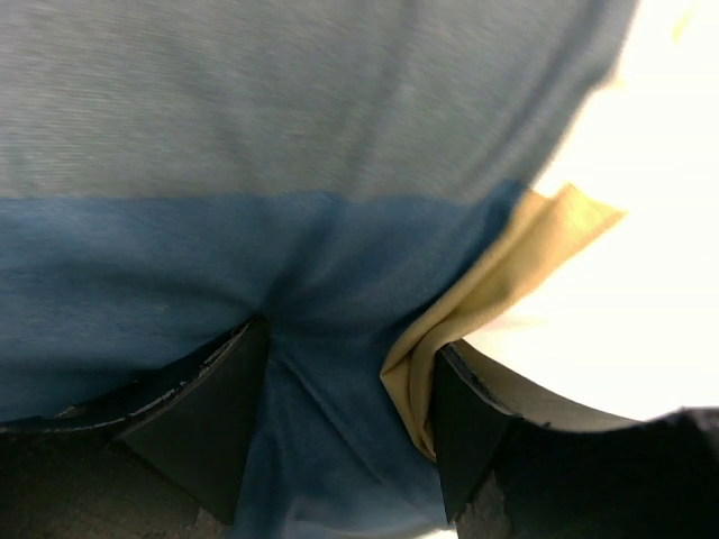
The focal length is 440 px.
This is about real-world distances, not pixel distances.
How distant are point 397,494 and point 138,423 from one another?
0.364 feet

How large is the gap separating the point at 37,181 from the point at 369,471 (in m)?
0.13

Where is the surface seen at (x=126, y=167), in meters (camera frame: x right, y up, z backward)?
(-0.060, 0.028, -0.114)

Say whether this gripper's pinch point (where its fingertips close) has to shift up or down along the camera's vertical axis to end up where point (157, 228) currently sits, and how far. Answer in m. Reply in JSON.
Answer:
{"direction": "up", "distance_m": 0.029}

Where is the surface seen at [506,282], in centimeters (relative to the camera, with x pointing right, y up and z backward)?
(4.9, -0.3, -14.5)

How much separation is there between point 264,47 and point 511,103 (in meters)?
0.08

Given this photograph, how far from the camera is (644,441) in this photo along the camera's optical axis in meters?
0.04

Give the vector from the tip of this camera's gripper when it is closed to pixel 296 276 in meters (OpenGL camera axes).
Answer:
(-0.013, 0.016, 0.014)

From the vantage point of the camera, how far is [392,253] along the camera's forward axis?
5.43 inches

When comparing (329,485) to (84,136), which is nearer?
(84,136)

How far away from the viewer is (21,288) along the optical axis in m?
0.11

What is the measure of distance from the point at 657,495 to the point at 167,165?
0.12 m

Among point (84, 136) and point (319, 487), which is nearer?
point (84, 136)

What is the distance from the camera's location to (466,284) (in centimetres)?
14.2

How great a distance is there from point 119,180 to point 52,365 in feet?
0.17

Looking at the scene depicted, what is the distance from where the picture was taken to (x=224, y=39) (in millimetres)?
111

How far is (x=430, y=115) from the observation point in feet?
0.43

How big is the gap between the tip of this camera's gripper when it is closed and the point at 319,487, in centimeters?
5.8

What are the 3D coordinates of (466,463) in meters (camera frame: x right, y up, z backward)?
(0.022, -0.037, -0.086)

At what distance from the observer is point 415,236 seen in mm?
138

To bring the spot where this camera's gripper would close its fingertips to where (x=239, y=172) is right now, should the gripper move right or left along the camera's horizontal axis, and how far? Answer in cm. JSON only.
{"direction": "left", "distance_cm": 2.7}

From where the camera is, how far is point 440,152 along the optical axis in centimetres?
13.5

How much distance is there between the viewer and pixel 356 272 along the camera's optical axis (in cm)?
13.8

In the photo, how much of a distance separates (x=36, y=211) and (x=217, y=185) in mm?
44
